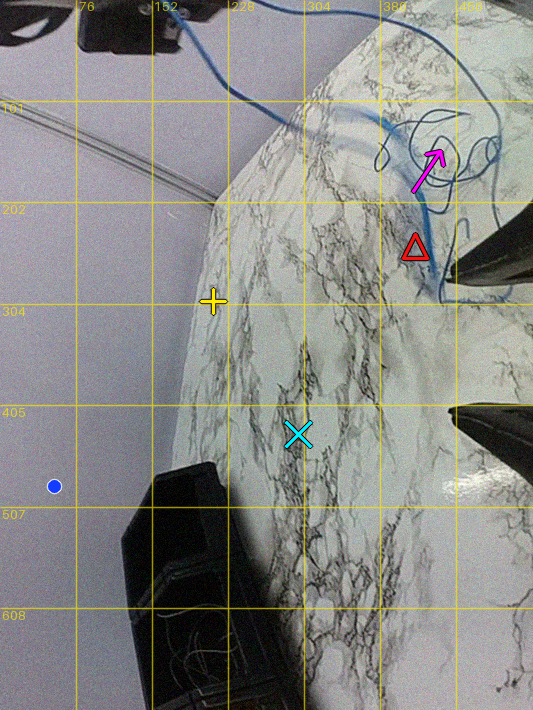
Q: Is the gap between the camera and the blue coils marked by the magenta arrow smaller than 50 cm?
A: yep
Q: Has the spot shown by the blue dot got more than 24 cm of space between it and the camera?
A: yep
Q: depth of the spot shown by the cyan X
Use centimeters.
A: around 33.8 cm
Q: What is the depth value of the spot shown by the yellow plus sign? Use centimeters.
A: around 63.5 cm
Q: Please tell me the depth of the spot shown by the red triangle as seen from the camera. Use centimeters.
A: around 29.0 cm
